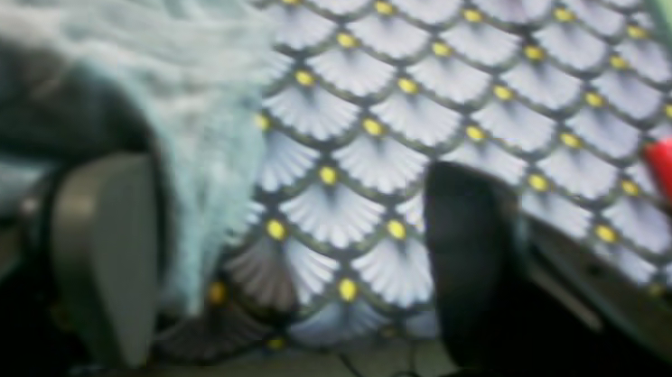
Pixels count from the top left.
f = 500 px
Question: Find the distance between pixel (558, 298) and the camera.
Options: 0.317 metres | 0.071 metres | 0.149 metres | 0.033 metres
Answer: 0.071 metres

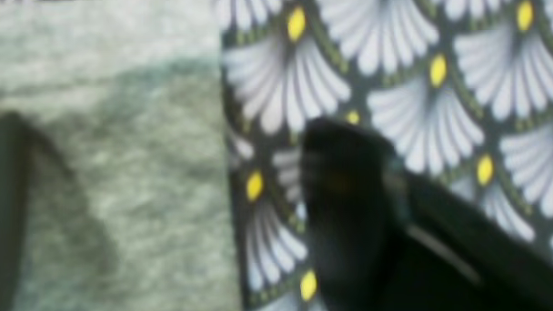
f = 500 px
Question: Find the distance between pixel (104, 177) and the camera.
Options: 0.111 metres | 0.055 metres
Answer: 0.111 metres

